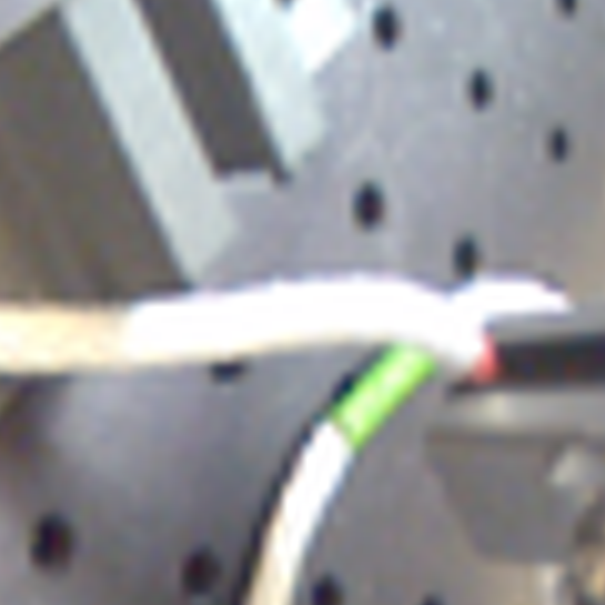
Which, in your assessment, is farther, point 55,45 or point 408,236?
point 408,236

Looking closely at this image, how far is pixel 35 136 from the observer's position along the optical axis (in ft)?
0.42

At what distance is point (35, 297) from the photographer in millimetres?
134

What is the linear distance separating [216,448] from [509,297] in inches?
2.55

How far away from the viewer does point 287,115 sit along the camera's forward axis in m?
0.13

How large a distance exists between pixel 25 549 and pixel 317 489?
0.151 feet

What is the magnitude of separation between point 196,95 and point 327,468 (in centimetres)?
4.9

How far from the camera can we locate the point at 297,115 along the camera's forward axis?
0.13m

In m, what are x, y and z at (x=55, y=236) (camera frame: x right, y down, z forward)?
(-0.032, -0.007, 0.134)

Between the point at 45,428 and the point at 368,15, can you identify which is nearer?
the point at 45,428

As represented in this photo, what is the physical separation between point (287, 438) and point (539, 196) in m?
0.07

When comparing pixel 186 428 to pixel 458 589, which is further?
pixel 458 589

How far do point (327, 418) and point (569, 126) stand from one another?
82 millimetres

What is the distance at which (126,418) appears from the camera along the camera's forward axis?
146 mm

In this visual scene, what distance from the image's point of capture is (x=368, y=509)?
17.4cm

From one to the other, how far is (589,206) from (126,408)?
0.375ft

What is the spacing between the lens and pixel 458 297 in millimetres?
188

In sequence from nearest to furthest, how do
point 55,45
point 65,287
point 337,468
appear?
1. point 55,45
2. point 65,287
3. point 337,468

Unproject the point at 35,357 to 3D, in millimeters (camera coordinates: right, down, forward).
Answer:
(-32, 5, 126)

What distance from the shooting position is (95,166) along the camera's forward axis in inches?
4.75

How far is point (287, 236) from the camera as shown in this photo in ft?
0.54

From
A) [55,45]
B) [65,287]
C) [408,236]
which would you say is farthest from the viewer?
[408,236]

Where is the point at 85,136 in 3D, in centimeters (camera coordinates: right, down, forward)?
(-2.5, -1.4, 11.9)
